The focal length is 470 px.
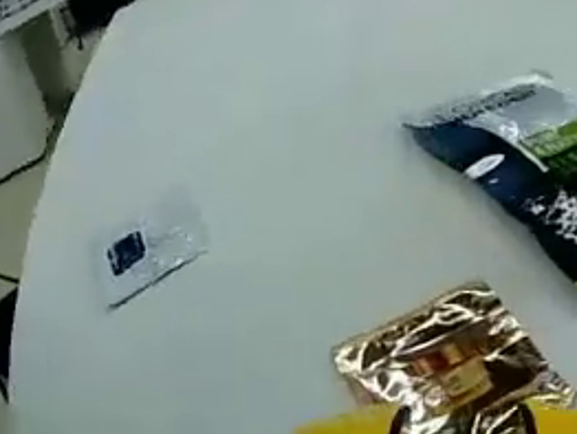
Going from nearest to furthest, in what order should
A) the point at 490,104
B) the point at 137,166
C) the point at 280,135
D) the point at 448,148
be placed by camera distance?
1. the point at 448,148
2. the point at 490,104
3. the point at 280,135
4. the point at 137,166

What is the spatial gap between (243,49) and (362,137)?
23.3cm

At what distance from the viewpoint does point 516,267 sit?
166 millimetres

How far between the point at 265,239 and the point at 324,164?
5.9cm

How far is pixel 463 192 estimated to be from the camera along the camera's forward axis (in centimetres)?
20.7

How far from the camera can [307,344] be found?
17.2cm

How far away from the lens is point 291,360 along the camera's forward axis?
6.66 inches

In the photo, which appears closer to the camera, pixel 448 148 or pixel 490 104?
pixel 448 148

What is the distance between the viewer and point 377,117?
0.906 ft

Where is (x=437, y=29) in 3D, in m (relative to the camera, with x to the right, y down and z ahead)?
(0.123, -0.165, 0.370)

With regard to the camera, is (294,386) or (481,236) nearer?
(294,386)

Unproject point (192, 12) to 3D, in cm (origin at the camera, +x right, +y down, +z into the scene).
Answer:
(-16.3, -29.4, 64.6)

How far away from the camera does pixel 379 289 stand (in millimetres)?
180

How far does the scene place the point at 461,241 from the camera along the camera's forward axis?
0.185 meters

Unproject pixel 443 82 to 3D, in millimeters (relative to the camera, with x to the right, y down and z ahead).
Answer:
(101, -91, 290)

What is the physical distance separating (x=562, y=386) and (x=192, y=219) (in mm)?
195

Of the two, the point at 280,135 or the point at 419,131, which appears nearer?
the point at 419,131

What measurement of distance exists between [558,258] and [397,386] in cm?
8.0

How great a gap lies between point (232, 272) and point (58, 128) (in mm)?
2822

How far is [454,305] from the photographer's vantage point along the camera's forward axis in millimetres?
162

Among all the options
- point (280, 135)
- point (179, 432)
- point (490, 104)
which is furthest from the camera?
point (280, 135)

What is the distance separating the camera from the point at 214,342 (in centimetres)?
18.6

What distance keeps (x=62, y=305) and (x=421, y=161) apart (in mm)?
211
